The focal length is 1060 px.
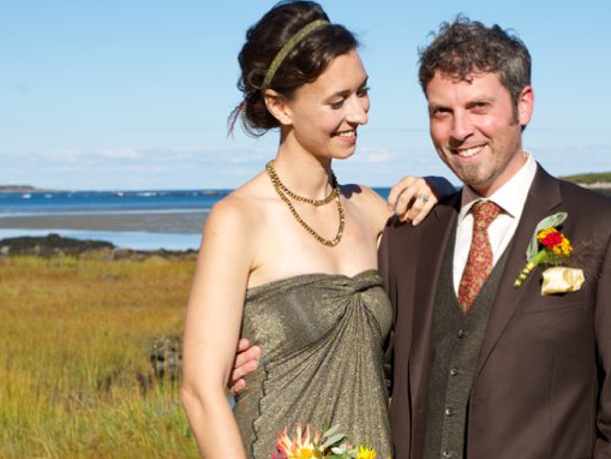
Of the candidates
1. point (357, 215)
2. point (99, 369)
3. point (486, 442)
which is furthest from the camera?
point (99, 369)

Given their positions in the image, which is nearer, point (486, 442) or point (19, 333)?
point (486, 442)

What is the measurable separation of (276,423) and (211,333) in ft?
1.41

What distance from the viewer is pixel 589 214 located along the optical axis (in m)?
3.37

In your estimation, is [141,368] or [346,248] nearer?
[346,248]

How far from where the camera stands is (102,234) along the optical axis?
63558mm

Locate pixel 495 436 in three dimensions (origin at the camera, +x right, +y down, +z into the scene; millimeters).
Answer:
(588, 642, 3257)

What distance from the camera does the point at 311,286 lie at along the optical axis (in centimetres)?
357

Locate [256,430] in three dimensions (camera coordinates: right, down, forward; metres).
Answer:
(-0.16, 0.67, 3.56)

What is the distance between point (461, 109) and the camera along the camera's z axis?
3.36 m

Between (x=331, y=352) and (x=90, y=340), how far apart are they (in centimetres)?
1313

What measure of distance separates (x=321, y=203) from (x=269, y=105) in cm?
40

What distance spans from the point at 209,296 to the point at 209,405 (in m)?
0.34

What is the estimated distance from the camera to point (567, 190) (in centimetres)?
352

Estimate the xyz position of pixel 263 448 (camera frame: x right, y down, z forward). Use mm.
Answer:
(-140, 728, 3527)

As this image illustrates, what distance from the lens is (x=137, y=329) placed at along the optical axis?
1752 centimetres

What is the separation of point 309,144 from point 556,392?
46.6 inches

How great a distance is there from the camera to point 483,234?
3537mm

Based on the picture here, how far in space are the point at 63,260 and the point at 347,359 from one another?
104 feet

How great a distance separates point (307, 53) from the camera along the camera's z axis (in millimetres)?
3535

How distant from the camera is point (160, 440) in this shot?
32.6 feet

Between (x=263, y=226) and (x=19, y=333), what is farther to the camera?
(x=19, y=333)

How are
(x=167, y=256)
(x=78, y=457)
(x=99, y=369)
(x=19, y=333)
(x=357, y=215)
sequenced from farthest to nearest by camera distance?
(x=167, y=256) → (x=19, y=333) → (x=99, y=369) → (x=78, y=457) → (x=357, y=215)
